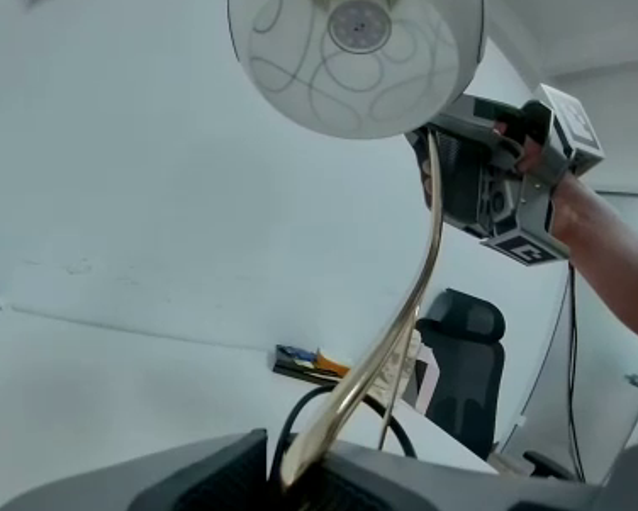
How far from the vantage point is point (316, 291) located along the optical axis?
70.8 centimetres

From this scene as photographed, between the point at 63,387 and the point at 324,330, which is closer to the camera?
the point at 63,387

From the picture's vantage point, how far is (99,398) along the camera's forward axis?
0.240m

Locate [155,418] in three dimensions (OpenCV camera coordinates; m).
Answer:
(-0.218, 0.217, 0.255)

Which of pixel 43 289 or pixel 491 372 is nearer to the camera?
pixel 43 289

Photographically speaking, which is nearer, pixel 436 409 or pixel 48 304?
pixel 48 304

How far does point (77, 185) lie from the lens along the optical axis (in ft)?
1.381

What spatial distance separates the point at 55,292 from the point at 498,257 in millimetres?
1624

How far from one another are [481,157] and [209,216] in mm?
528

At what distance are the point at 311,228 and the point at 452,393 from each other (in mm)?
773

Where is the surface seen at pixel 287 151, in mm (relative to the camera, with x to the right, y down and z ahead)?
(-74, -265, 645)

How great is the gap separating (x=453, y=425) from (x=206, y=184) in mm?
1108

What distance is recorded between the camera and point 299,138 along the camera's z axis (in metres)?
0.658

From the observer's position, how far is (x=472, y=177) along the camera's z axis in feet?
0.747

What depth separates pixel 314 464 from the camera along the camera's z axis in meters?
0.071

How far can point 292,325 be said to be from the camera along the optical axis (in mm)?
681

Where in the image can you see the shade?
(357, 14)

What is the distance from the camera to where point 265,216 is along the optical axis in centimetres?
62.9
